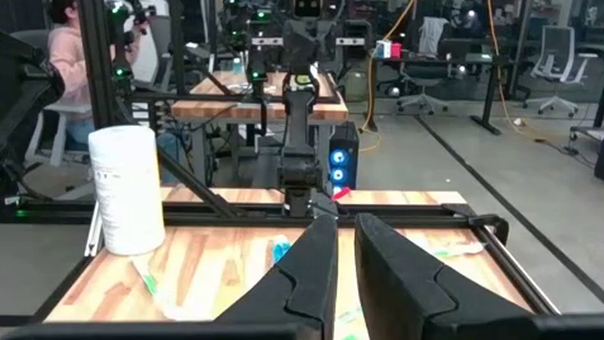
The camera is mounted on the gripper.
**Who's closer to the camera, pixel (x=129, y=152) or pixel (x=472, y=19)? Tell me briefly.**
pixel (x=129, y=152)

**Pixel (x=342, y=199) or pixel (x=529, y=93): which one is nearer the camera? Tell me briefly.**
Pixel (x=342, y=199), by the look of it.

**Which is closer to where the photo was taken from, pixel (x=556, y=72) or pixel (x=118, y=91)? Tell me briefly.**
I'd say pixel (x=118, y=91).

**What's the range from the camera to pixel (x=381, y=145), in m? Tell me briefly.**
The camera is 3.72 metres from pixel (x=381, y=145).

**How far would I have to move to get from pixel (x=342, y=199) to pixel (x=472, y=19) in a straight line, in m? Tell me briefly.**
Best guess: 4.09 metres.

